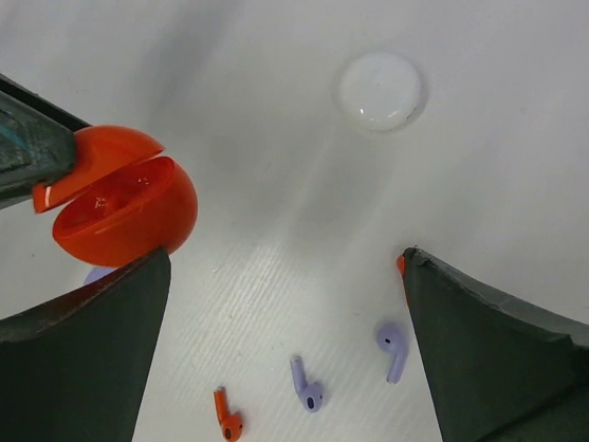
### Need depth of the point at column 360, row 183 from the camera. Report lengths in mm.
260

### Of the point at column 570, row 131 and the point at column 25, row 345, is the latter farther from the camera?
No

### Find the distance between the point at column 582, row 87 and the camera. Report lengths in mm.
235

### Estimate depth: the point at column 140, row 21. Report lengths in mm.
311

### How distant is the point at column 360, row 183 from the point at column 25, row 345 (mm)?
215

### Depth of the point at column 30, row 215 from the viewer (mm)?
317

